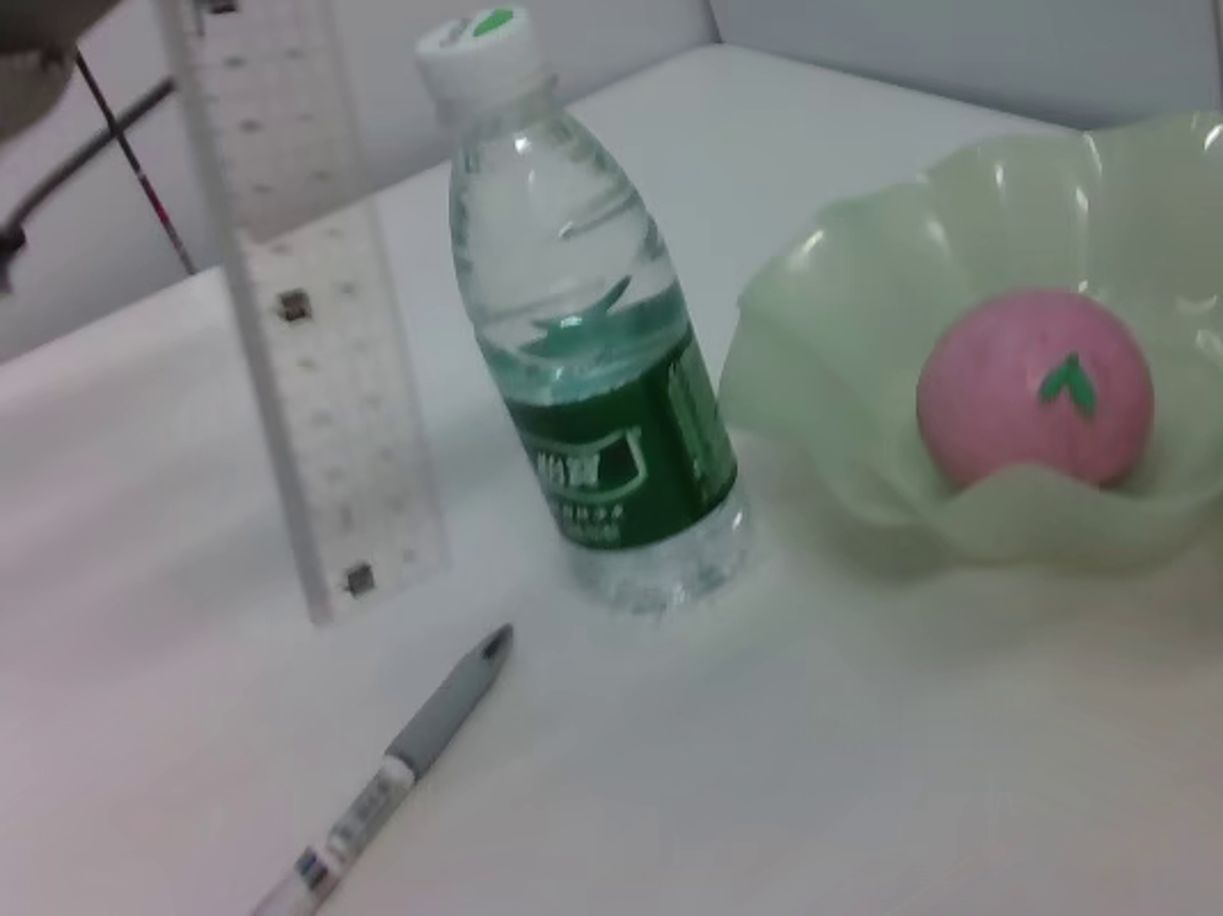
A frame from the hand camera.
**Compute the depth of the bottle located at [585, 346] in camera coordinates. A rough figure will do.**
The camera sees the bottle located at [585, 346] at a depth of 376 mm.

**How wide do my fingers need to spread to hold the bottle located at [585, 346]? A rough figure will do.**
The bottle located at [585, 346] is roughly 59 mm across.

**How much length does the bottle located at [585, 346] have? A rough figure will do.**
End to end, the bottle located at [585, 346] spans about 182 mm.

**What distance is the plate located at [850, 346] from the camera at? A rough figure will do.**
The plate located at [850, 346] lies at roughly 475 mm from the camera.

